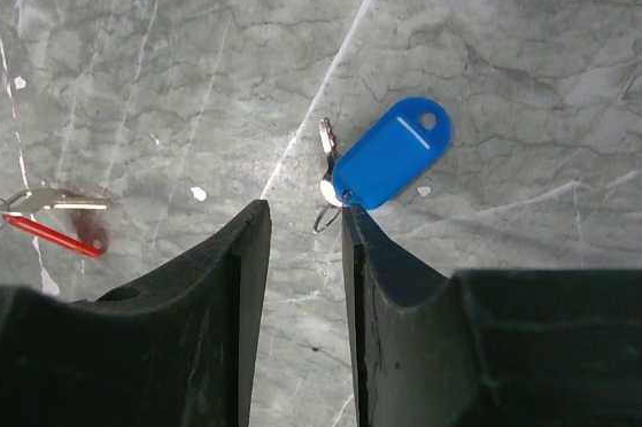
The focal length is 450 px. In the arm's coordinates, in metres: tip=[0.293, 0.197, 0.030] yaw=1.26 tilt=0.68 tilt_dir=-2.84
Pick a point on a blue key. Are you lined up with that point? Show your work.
Blue key: pixel (412, 134)
Going straight down, the gripper lands at: (333, 188)
Offset right in the picture ≈ 0.027 m
Offset up in the picture ≈ 0.023 m
Picture right, in the arm's axes = (cos(yaw), sin(yaw)) = (cos(1.26), sin(1.26)) = (0.306, 0.952)
Picture up, in the arm's axes = (-sin(yaw), cos(yaw)) = (-0.952, 0.306)
Move = offset right · picture right + offset up · picture up = 0.027 · (0.306, 0.952) + 0.023 · (-0.952, 0.306) = (-0.014, 0.033) m
New position = tip + move = (0.293, 0.197) + (-0.014, 0.033) = (0.279, 0.230) m
Distance to move = √((-0.014)² + 0.033²) = 0.036 m
Lined up (within 0.02 m)? 0.036 ≥ 0.02, so no
